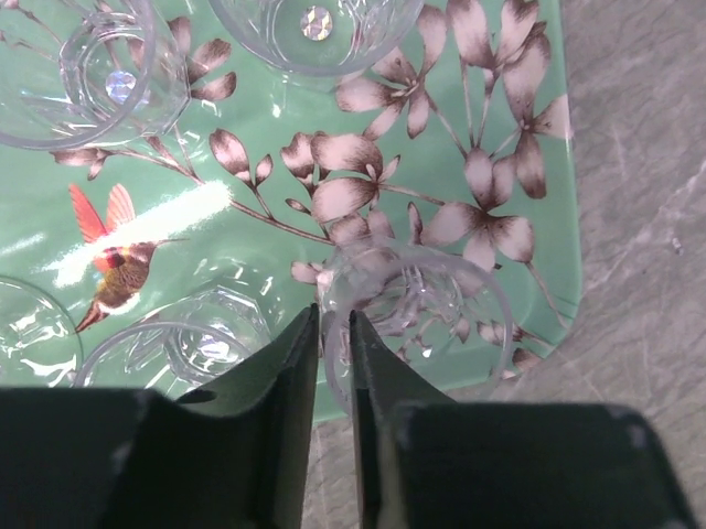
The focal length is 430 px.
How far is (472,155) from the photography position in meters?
0.201

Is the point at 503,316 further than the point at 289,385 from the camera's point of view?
Yes

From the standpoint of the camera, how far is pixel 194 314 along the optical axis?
7.95 inches

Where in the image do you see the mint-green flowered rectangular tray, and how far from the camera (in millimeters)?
(276, 121), 190 millimeters

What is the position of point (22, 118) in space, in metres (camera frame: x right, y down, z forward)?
(-0.138, -0.063, 0.180)

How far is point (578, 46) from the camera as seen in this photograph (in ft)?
0.656

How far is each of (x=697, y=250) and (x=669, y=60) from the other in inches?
3.87

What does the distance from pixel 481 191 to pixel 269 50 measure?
0.374 feet

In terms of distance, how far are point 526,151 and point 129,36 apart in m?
0.181

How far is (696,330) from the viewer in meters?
0.236

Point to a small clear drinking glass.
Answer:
(441, 314)

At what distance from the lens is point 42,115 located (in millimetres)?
180

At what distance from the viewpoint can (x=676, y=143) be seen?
214mm

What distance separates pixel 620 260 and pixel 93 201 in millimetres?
258

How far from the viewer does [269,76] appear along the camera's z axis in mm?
186

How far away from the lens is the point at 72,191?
0.187m

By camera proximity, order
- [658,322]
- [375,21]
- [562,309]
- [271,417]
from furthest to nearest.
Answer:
[658,322] > [562,309] > [375,21] > [271,417]

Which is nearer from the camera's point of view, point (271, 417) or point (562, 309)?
point (271, 417)

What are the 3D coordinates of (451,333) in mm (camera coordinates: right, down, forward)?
(49, 33, 212)
